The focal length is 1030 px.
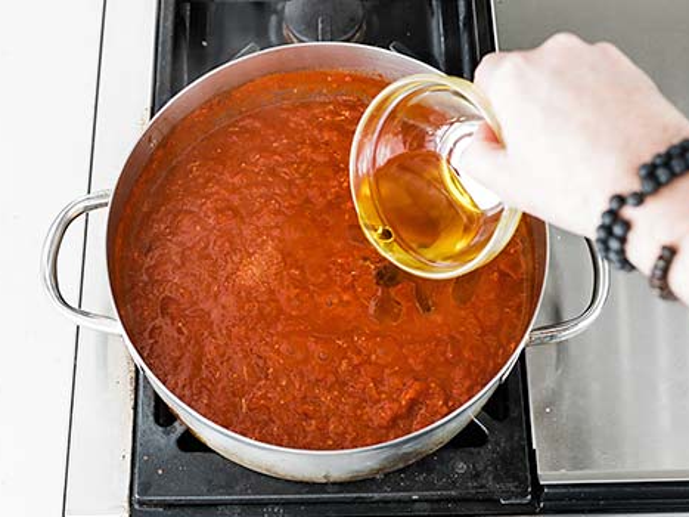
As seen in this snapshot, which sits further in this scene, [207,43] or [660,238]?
[207,43]

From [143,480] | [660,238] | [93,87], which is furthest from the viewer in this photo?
[93,87]

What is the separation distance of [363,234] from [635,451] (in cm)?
33

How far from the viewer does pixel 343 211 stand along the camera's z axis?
1.04 metres

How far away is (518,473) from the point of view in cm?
96

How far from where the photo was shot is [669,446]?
0.99 metres

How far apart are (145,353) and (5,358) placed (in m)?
0.17

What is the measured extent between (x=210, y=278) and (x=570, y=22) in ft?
1.70

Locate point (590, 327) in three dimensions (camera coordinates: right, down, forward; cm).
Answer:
(25, 7, 104)

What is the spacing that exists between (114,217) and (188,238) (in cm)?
8

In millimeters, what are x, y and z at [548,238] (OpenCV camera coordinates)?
(183, -18, 933)

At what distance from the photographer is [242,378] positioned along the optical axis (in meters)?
0.96

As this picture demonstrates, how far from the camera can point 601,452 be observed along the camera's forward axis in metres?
0.99

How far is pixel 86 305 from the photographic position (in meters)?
1.05

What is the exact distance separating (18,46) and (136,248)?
33 centimetres

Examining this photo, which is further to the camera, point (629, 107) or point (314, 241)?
point (314, 241)

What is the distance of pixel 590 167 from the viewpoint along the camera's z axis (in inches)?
24.9

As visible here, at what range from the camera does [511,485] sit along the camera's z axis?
0.96 meters

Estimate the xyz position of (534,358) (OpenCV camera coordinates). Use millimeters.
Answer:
(190, 99, 1032)

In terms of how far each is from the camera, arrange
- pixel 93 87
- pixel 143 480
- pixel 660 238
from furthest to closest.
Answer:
pixel 93 87
pixel 143 480
pixel 660 238

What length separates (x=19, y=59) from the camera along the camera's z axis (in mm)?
1177

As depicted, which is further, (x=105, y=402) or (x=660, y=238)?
(x=105, y=402)

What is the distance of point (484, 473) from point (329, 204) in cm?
30
